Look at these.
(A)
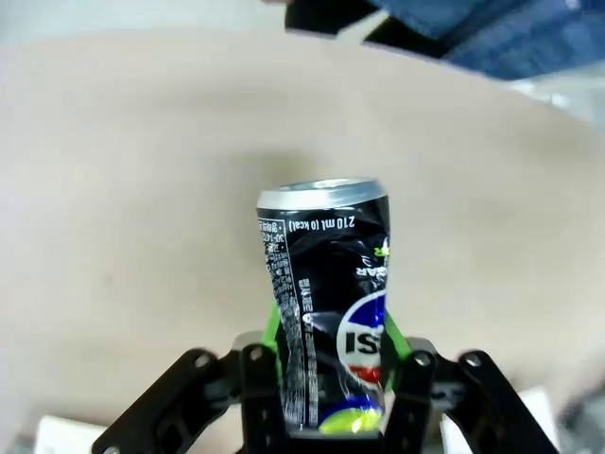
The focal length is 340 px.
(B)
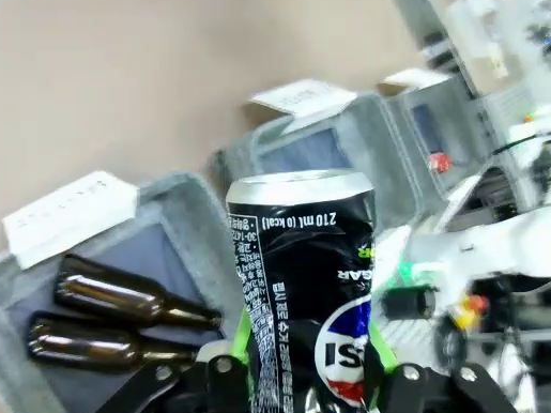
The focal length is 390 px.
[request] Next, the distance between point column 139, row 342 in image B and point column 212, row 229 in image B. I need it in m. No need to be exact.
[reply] 0.15 meters
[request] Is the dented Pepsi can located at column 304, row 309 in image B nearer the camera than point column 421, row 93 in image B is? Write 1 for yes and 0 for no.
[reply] 1
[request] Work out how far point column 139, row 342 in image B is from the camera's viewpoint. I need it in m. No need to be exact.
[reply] 0.37 meters
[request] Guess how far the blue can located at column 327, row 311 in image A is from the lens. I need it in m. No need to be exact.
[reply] 0.12 meters
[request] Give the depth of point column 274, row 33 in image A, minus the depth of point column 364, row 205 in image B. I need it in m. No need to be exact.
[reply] 0.08 meters
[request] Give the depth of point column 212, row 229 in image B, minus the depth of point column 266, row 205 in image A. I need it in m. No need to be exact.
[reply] 0.32 meters
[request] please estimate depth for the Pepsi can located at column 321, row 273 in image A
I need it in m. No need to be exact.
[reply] 0.11 meters
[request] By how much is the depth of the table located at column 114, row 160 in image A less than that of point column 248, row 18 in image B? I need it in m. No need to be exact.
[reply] 0.43 meters
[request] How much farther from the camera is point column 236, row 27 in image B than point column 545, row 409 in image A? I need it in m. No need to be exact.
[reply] 0.36 meters
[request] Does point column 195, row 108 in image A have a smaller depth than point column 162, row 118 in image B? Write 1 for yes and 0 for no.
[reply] 1
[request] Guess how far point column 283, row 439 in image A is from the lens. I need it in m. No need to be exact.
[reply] 0.08 meters
